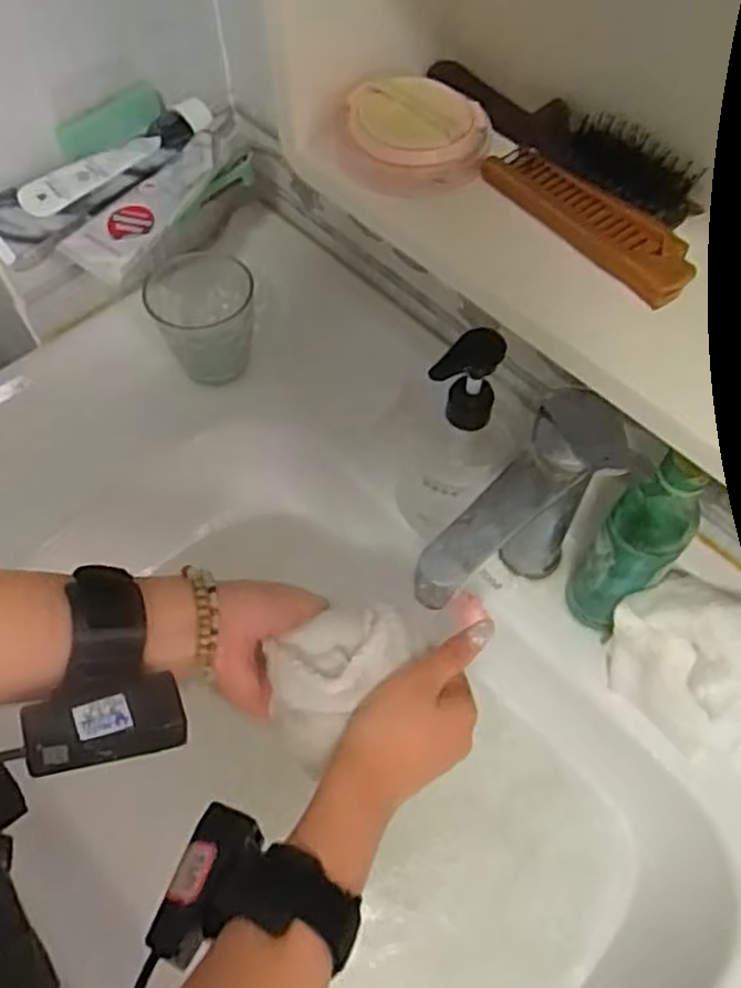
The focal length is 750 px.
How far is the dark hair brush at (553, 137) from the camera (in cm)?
36.7
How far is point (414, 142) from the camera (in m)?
0.354
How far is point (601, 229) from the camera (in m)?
0.336
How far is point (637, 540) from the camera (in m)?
0.457
